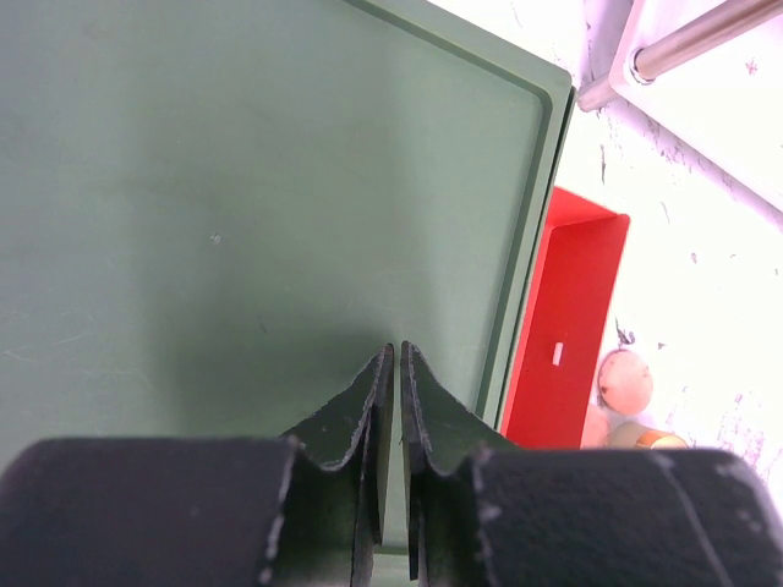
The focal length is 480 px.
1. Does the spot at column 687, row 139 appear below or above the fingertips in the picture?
Above.
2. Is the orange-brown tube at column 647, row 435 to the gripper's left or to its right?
right
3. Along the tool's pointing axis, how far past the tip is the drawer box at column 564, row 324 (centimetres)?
10.6
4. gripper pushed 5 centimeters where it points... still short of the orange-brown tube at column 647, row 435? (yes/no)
Yes.
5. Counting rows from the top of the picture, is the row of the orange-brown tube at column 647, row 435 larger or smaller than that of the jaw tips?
Larger.
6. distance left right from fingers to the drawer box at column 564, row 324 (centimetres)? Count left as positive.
-11.2
